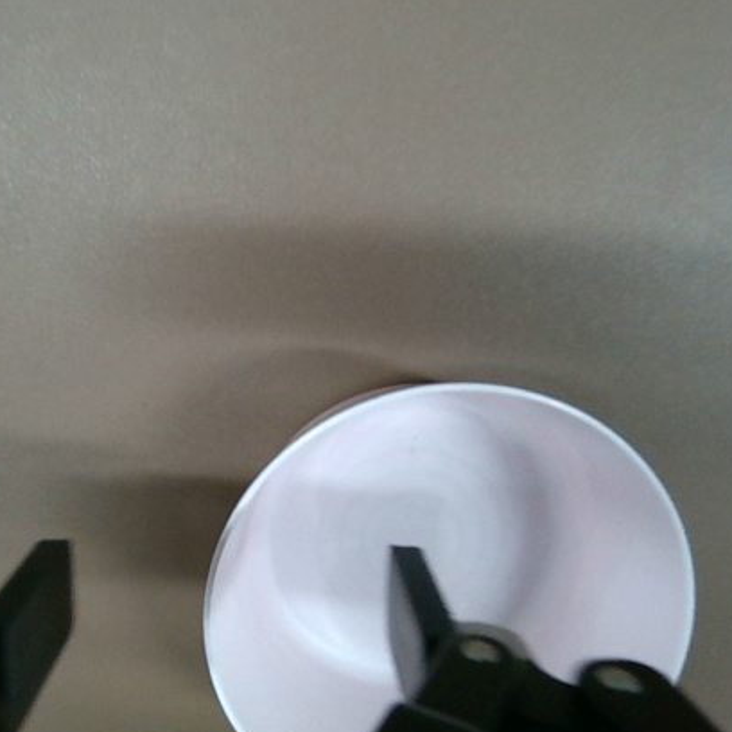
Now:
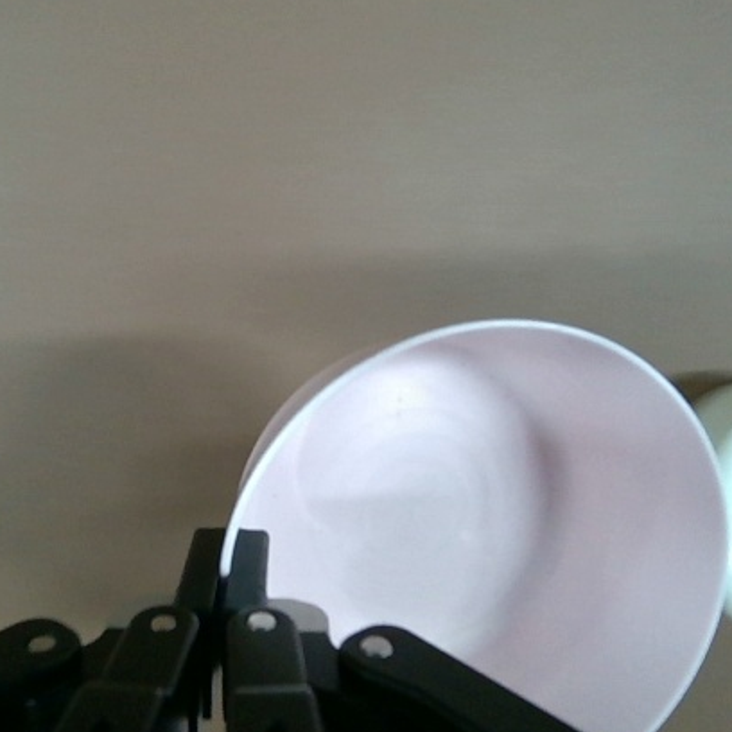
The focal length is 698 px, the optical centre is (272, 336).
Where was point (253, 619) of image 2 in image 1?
on the gripper
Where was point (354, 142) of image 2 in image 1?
out of view
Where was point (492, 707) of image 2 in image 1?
on the gripper
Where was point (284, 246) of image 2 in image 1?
out of view
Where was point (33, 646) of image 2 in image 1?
on the gripper
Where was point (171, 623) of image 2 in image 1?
on the gripper
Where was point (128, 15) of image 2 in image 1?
out of view
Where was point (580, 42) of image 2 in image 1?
out of view
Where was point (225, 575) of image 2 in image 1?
on the gripper
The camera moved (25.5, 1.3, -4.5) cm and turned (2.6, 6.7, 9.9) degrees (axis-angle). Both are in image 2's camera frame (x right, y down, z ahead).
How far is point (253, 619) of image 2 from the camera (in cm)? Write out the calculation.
Same point in image 1: it moves with the camera, so can't triangulate
Estimated depth ≈ 12.1 cm
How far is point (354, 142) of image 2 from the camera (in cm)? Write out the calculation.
Same point in image 1: out of view, so can't triangulate
Estimated depth ≈ 29.1 cm
